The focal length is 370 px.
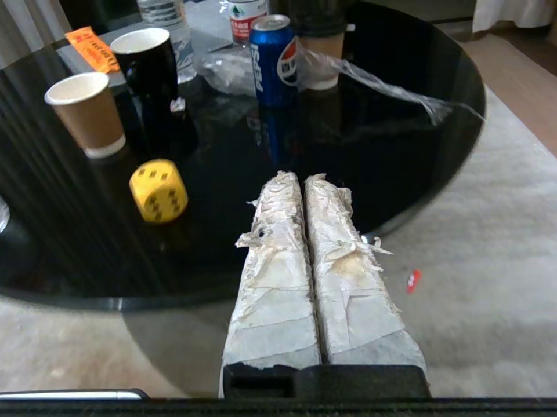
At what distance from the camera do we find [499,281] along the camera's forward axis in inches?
31.75

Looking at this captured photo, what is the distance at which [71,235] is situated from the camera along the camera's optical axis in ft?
1.372

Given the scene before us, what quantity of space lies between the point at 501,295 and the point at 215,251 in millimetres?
676

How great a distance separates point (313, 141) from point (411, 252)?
1.632ft

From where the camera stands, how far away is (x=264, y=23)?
514mm

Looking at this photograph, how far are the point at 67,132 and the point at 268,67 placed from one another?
0.334m

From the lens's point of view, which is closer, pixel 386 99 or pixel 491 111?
pixel 386 99

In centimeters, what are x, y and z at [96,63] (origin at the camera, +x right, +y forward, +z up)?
(-36.8, 74.2, 29.1)

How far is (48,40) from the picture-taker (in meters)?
1.458

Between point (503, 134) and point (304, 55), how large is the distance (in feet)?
2.940

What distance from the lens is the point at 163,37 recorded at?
1.843 ft

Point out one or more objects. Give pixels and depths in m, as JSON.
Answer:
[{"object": "brown paper cup", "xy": [87, 113], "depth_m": 0.473}]

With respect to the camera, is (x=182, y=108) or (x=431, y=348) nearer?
(x=182, y=108)

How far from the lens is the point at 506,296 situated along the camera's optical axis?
781 millimetres

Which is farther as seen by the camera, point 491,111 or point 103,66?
point 491,111

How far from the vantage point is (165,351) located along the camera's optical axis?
0.764 m

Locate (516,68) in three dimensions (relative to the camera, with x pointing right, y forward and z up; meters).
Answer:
(0.913, 1.454, 0.538)

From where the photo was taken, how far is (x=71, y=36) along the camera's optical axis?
837 mm
